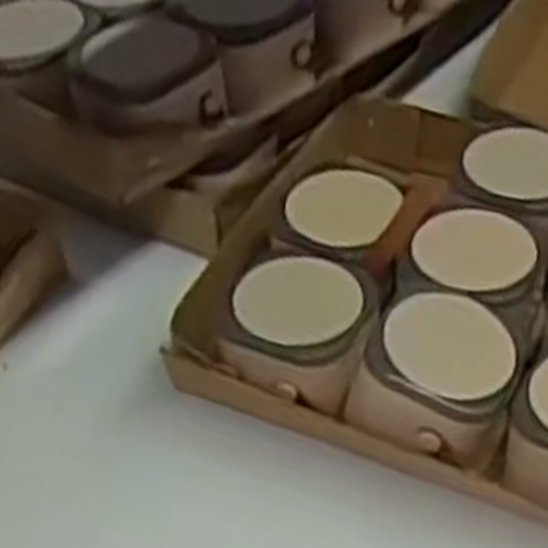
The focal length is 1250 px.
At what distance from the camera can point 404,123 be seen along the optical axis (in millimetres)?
923

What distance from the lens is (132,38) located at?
84.8cm

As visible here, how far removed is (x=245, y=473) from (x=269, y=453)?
0.072 ft

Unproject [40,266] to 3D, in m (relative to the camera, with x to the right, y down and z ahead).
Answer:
(-0.146, -0.004, 0.799)

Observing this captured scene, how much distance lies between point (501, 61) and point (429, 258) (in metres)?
0.436

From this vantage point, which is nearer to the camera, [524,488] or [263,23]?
[524,488]

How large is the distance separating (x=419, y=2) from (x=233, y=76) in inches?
7.41

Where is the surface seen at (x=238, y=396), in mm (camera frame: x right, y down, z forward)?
(-21, 73, 741)

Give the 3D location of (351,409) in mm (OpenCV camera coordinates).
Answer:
(45, 78, 715)

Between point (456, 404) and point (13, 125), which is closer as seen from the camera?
point (456, 404)

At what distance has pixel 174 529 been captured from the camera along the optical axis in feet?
2.180

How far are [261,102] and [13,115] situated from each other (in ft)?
0.543

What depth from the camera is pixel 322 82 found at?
89.1 cm

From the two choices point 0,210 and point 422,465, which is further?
point 0,210

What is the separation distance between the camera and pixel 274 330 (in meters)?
0.736

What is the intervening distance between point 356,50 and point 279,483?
0.372 metres

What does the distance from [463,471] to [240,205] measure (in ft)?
0.918

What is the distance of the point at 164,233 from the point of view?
88.8 cm

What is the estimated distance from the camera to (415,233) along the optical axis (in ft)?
2.597

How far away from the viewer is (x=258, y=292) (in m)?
0.747

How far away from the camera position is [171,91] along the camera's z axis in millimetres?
820
